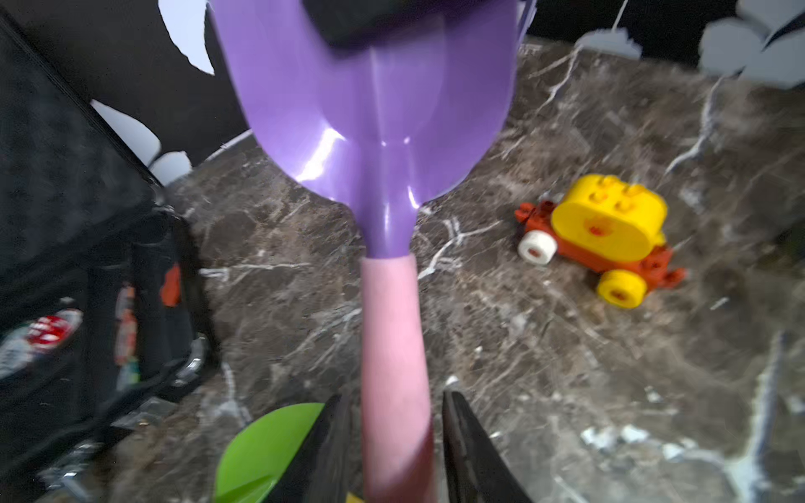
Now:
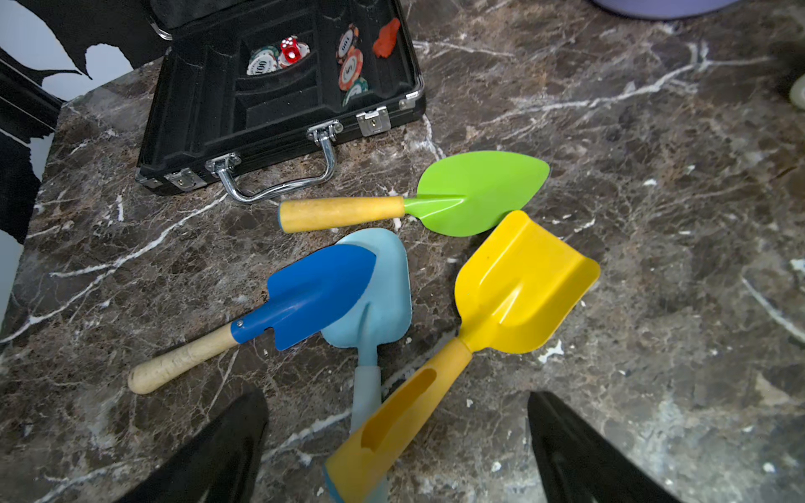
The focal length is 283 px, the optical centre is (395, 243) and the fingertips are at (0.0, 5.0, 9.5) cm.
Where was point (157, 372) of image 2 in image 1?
out of view
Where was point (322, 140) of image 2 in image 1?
[63, 478]
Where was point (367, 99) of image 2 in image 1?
[126, 397]
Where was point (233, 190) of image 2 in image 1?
out of view
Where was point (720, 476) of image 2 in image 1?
out of view
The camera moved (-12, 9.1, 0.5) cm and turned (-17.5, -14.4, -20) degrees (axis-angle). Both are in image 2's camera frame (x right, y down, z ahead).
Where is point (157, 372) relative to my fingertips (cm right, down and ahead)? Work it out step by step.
In image 1: out of view, so can't triangulate
Estimated depth ≈ 21.4 cm
Right of the camera ≈ -18.1 cm
Down from the camera ≈ 9.1 cm
Offset = (right, down, depth) - fingertips = (-18.1, 9.1, 21.4) - (0.0, 5.0, 9.5) = (-18.1, 4.1, 11.9) cm
Would closing now pinch that exact spot? no
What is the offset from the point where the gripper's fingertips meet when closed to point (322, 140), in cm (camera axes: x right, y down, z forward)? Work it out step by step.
In image 1: (63, 478)
Lens distortion: small
Without the rotation = (63, 478) rotated by (17.5, 14.4, 20) degrees = (192, 255)
Disparity in x = 192 - 322 = -130 px
Pixels from centre = 192 - 395 = -203 px
Depth = (focal length × move right - pixels from centre × move ahead) / disparity = (283 × (-12) - (-203) × 0.5) / (-130) = (-3396 - (-101.5)) / (-130) = -3294.5 / (-130) = 25.3 cm
Right of the camera ≈ -6.6 cm
Down from the camera ≈ -8.7 cm
Offset = (right, down, depth) - fingertips = (-6.6, -8.7, 25.3) - (0.0, 5.0, 9.5) = (-6.6, -13.7, 15.8) cm
Would closing now pinch that exact spot? no
